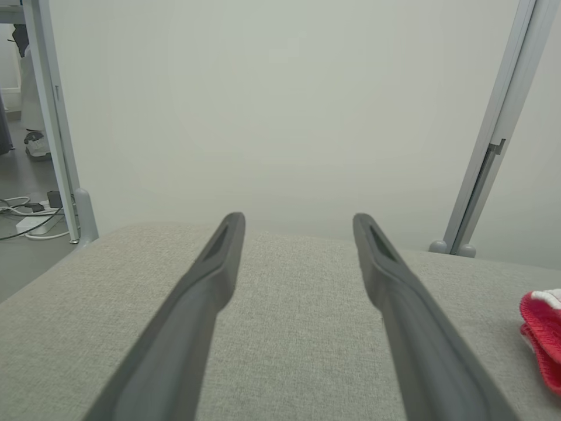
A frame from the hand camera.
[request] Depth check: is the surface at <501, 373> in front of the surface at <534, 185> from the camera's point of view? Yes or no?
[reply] yes
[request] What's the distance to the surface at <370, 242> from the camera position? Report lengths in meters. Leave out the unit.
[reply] 0.09
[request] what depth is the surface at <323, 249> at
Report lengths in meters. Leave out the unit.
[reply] 0.40
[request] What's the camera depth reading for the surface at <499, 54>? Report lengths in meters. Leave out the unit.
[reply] 0.50
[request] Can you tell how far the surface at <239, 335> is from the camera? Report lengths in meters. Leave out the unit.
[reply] 0.26
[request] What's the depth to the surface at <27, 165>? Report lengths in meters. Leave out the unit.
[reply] 1.75
